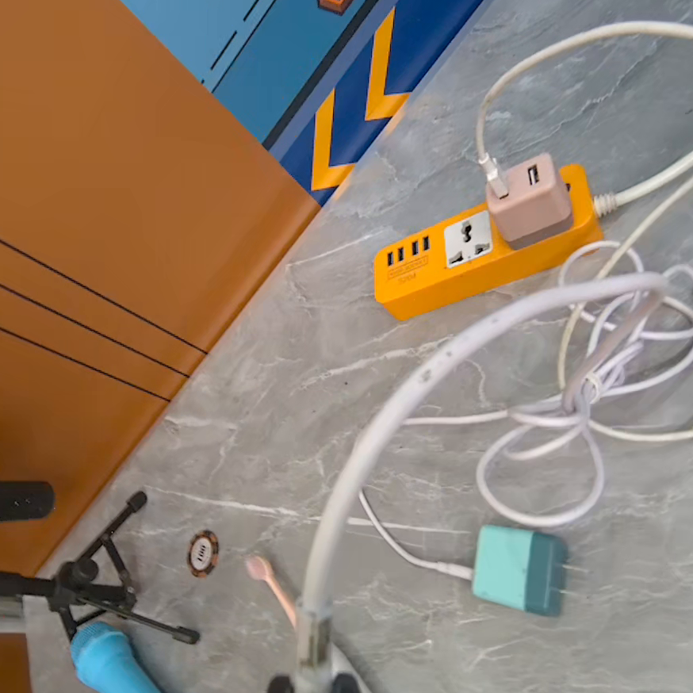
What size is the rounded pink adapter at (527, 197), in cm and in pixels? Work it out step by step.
Physical size ≈ 4.7 cm
Opposite edges: (517, 165), (541, 240)
Size in the image = √((541 − 517)² + (240 − 165)²) = 79 px
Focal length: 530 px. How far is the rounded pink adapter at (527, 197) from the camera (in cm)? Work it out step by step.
Distance from the camera = focal length × physical size / size in the image = 530 × 4.7 / 79 = 31.5 cm
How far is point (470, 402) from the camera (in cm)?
37.8
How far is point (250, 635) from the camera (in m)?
0.435
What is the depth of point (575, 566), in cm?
30.5
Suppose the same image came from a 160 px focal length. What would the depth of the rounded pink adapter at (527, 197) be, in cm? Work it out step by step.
Distance from the camera = focal length × physical size / size in the image = 160 × 4.7 / 79 = 9.5 cm
